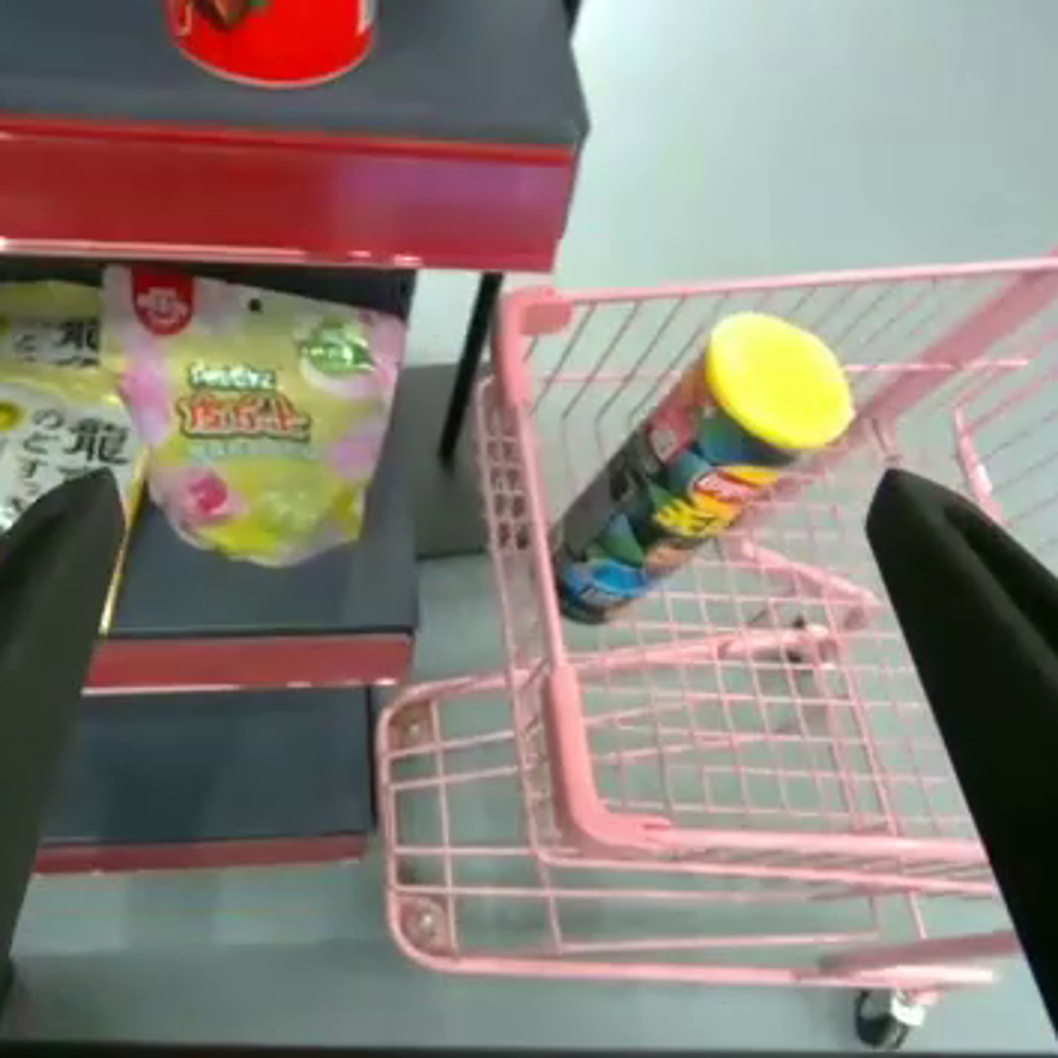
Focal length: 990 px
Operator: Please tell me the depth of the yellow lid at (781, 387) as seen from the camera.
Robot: approximately 42.7 cm
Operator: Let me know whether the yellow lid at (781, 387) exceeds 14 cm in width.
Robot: nope
